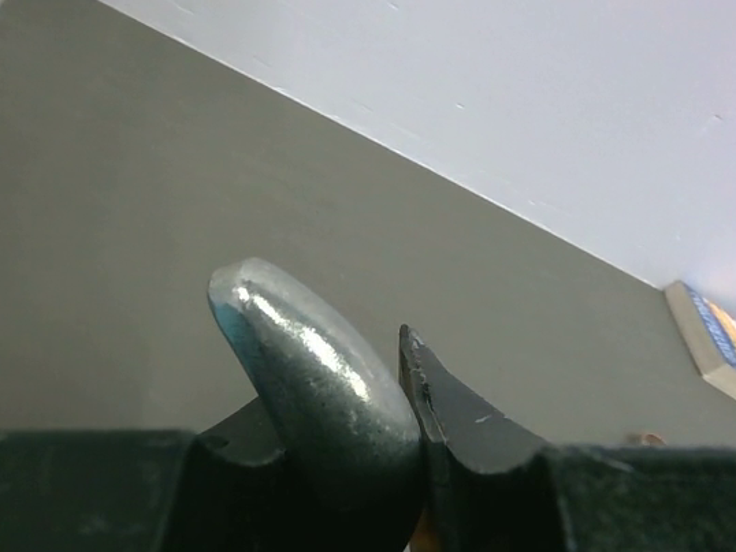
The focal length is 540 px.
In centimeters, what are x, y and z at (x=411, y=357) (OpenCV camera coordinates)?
(1.0, 1.8, 12.1)

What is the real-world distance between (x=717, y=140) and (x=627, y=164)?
80 mm

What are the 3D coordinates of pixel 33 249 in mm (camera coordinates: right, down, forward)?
(-142, -11, 224)

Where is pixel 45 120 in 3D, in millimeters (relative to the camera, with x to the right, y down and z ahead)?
(-164, -79, 269)

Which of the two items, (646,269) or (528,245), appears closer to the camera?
(528,245)

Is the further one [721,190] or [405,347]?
[721,190]

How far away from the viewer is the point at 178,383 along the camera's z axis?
0.226 meters

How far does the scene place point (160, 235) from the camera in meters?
0.267

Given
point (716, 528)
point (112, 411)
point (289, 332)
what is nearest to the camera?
point (716, 528)

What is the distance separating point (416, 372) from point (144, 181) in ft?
0.740

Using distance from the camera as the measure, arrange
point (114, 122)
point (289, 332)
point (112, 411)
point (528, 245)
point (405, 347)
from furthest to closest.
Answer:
point (528, 245) → point (114, 122) → point (112, 411) → point (405, 347) → point (289, 332)

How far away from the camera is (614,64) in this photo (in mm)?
419

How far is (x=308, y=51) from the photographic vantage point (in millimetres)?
395

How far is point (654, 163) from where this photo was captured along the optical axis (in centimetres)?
49.7

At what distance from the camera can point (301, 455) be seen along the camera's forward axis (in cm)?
6.5

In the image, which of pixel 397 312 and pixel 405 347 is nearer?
pixel 405 347

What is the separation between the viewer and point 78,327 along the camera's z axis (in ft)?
0.710

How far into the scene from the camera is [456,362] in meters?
0.340

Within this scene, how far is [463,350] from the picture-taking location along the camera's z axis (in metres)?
0.351

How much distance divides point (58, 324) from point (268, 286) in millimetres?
187

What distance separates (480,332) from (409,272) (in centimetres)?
6.6

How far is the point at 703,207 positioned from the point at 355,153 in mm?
377

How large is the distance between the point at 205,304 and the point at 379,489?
0.205m
